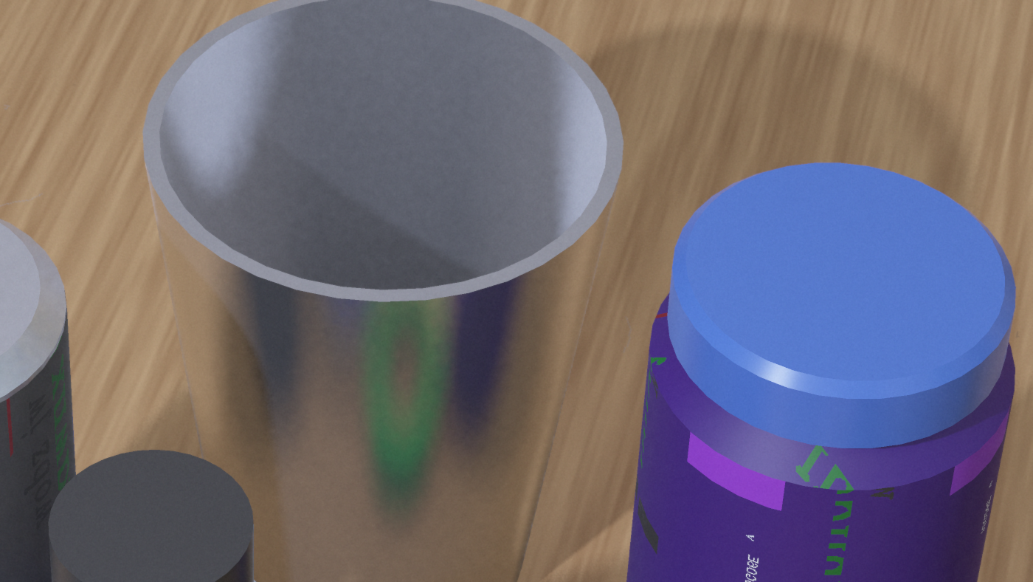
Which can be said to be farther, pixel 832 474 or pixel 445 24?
pixel 445 24

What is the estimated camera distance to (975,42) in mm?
864

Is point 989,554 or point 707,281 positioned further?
point 989,554

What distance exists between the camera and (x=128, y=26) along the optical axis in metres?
0.854

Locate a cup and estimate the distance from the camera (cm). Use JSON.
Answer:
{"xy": [381, 201], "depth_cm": 72.1}

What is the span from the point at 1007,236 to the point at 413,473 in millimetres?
198

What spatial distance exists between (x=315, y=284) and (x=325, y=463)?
0.048m

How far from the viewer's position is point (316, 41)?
27.41 inches

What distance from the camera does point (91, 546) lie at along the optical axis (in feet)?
1.750

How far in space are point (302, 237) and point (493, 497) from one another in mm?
70

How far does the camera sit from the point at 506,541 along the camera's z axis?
2.317 ft

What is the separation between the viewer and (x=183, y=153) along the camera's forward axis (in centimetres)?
68.0

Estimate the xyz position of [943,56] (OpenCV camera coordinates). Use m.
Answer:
(0.100, -0.055, 0.860)

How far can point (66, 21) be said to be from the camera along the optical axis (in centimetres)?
85.4

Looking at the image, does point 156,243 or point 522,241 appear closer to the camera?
point 522,241

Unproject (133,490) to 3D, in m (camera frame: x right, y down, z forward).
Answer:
(-0.057, 0.029, 0.542)

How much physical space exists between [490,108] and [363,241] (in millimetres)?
44

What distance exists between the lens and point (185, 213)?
64.6 cm
